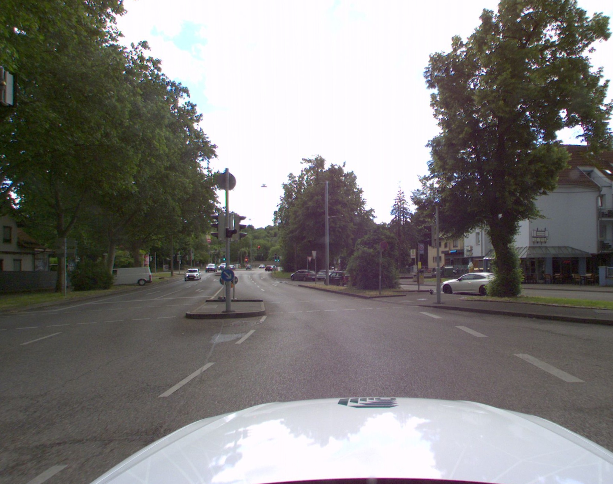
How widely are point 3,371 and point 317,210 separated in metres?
49.9

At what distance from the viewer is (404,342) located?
696cm

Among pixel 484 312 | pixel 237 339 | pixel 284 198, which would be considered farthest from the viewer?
pixel 284 198

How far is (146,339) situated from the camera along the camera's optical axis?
8.58m

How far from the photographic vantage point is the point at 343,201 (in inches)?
2155

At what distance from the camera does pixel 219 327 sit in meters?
9.79

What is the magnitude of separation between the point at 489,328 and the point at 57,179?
25246 millimetres

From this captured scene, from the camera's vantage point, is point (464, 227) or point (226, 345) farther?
point (464, 227)

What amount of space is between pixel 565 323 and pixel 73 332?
12.9 meters

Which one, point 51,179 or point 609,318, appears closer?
point 609,318

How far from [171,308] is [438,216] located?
1216 centimetres

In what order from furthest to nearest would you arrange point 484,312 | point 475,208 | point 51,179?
point 51,179 → point 475,208 → point 484,312

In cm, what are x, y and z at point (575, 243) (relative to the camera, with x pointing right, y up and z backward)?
(2417, -5, -2845)

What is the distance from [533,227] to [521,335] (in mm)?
26799

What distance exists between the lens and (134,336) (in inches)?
356

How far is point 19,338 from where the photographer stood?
9.49 meters

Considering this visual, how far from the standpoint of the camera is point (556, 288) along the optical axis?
75.0 ft

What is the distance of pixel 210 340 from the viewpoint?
8.15 m

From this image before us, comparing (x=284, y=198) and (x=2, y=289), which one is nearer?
(x=2, y=289)

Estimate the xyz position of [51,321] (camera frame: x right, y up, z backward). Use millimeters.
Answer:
(-8039, -2579, -12888)

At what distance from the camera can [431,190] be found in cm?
1601

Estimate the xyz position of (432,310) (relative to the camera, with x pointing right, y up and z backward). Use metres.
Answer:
(4.63, -2.45, -12.21)

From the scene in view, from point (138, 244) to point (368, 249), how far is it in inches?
1427
